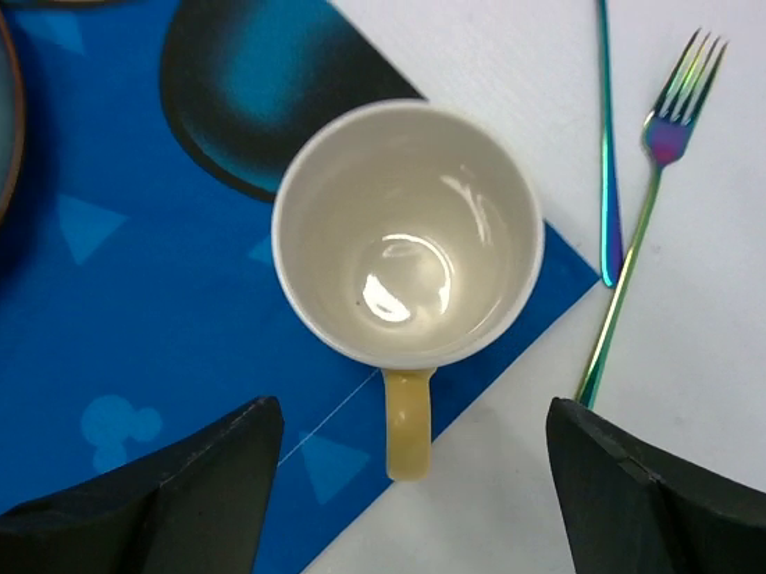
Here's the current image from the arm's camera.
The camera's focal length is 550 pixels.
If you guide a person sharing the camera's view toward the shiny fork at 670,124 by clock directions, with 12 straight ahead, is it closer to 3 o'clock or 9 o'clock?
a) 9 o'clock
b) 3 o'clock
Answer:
b
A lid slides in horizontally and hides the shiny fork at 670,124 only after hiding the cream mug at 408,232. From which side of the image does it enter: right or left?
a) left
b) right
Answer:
a
